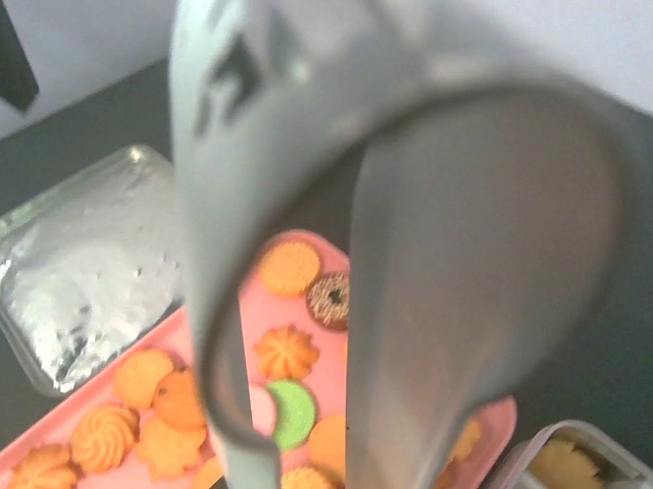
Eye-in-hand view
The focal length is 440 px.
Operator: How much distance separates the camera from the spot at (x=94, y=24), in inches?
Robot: around 20.3 inches
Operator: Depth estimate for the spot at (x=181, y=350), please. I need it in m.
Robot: around 0.312 metres
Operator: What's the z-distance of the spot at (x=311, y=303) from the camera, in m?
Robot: around 0.318 metres
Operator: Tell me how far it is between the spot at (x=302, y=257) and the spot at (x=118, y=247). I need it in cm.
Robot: around 15.8 centimetres
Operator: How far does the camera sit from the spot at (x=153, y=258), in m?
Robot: around 0.359 metres
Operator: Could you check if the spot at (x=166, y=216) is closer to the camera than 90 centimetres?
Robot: yep
